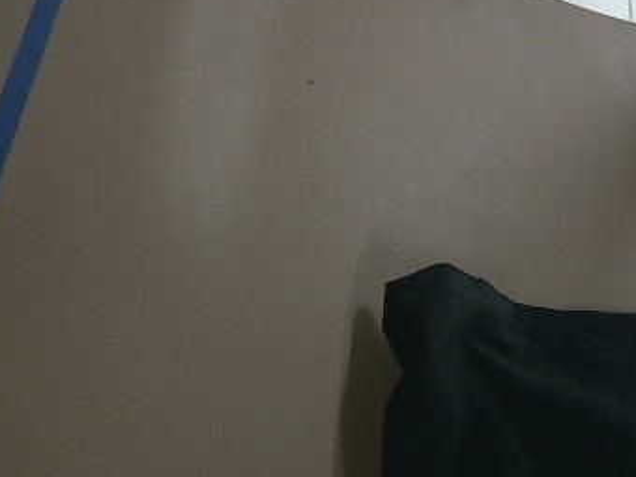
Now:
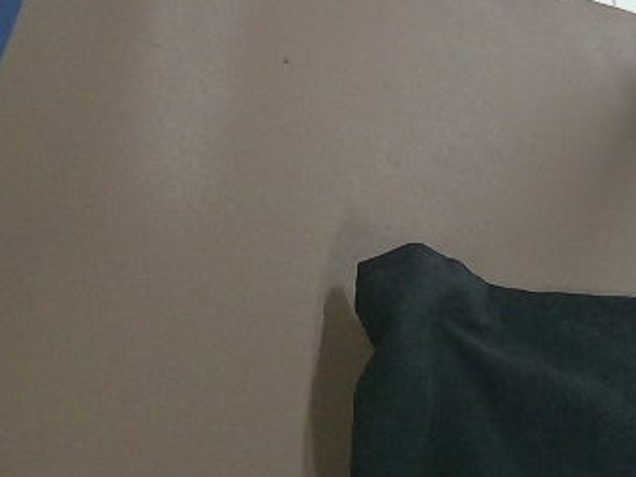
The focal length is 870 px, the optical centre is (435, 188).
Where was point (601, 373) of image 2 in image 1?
[627, 390]
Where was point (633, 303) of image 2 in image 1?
out of view
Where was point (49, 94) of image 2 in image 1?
[80, 118]
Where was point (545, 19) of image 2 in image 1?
[565, 36]
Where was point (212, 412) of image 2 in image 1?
[243, 434]
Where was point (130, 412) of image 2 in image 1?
[162, 434]
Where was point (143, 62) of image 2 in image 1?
[171, 85]
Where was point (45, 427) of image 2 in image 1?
[80, 450]
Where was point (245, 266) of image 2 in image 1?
[274, 287]
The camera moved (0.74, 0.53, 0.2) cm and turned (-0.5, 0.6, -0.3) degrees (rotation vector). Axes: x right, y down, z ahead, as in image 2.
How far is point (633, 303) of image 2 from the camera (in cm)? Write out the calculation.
Same point in image 1: out of view, so can't triangulate
Depth ≈ 45.2 cm
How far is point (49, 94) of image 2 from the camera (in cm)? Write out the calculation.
Same point in image 1: (80, 118)
Lens distortion: small
Corrected for the turn = (80, 118) rotated by (0.5, -0.6, 0.3) degrees = (69, 108)
Disparity in x = 69 - 49 = 20 px
Pixels from centre = 69 - 435 = -366 px
Depth = (focal length * move right - pixels from centre * move ahead) / disparity = (870 * 0.74 - (-366) * 0.2) / 20 = (643.8 - (-73.2)) / 20 = 717 / 20 = 35.9 cm
